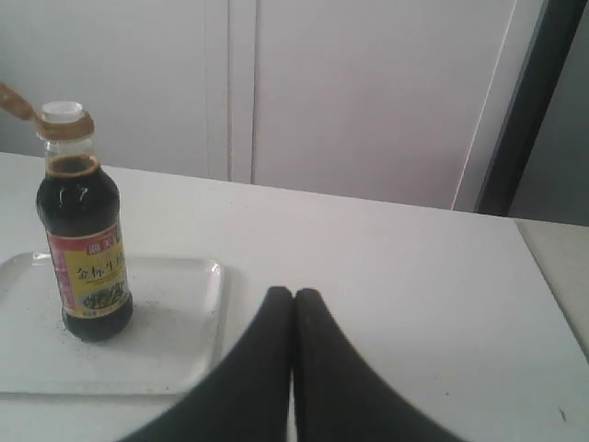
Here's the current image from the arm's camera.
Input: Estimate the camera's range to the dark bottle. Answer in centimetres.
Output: 38.1 centimetres
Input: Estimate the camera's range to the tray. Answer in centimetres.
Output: 45.2 centimetres
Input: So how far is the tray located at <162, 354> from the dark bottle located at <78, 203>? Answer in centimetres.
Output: 17.3 centimetres
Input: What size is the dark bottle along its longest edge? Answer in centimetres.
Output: 23.2 centimetres
